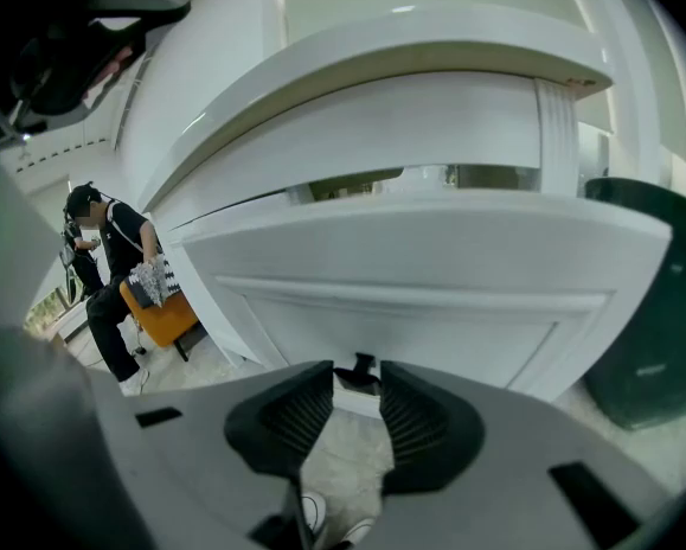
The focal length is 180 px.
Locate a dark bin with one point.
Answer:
(677, 311)

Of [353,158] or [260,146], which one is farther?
[260,146]

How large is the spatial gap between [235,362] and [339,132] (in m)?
0.921

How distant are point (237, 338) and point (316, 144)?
0.588 metres

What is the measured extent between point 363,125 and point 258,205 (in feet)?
0.571

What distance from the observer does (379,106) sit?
0.123 meters

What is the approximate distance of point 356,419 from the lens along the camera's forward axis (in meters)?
0.490

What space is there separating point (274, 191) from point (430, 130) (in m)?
0.192

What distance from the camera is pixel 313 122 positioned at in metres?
0.151

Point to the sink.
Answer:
[392, 38]

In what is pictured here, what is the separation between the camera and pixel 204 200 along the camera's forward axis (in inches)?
10.80

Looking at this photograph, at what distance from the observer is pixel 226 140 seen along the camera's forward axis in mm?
180

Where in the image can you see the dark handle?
(364, 364)

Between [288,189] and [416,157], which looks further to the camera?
[288,189]

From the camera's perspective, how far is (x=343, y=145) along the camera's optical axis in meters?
0.155

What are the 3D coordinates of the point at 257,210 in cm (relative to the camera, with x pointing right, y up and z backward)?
(-12.5, 9.3, -24.1)

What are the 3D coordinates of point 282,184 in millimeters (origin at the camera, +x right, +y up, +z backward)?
(-76, 111, -203)

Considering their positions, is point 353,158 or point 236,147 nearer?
point 353,158

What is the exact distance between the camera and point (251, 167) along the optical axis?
20.5cm

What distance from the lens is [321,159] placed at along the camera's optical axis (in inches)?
6.70
